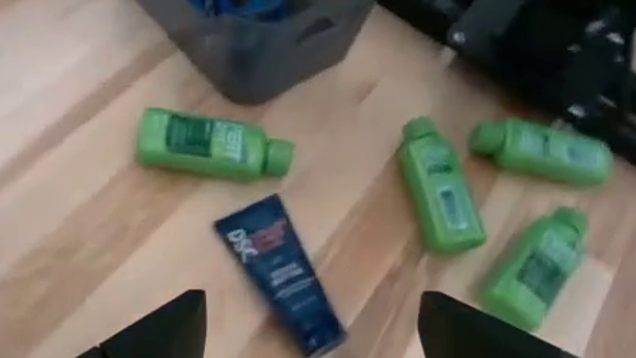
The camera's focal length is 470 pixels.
Would the bright green mini bottle seen at (217,148) be cut away before the middle if you cropped the photo bit by bit from its right side? Answer: No.
A hand reaching in from which edge of the photo is less likely to knock the bright green mini bottle seen at (217,148), left or right? Answer: Right.
A caption banner slides in from one edge of the photo. From which edge, bottom or top, must it come to cover the dark navy tube before the bright green mini bottle seen at (217,148)? Answer: Bottom.
